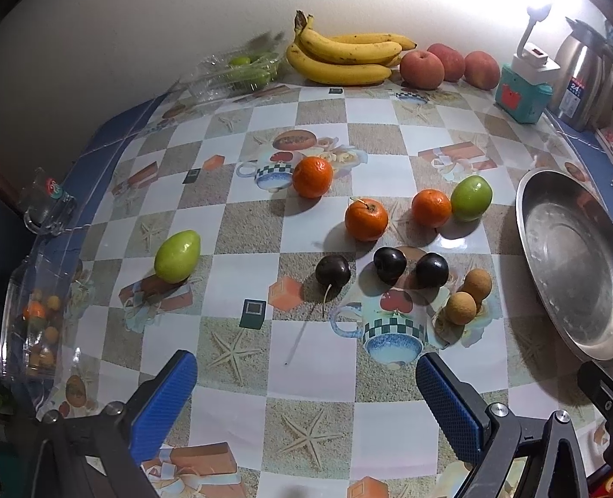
distance camera to the spot at pixel (x=197, y=243) (centimetres): 23.4
distance camera to the spot at pixel (x=270, y=467) (centimetres): 14.8
distance camera to the spot at pixel (x=94, y=337) (centimetres): 22.2
distance camera to the spot at pixel (x=138, y=319) (centimetres): 22.5
distance camera to the spot at pixel (x=341, y=171) (centimetres): 27.4
distance camera to the spot at pixel (x=401, y=464) (centimetres): 13.7
camera-to-spot at pixel (x=324, y=313) distance (centimetres): 20.4
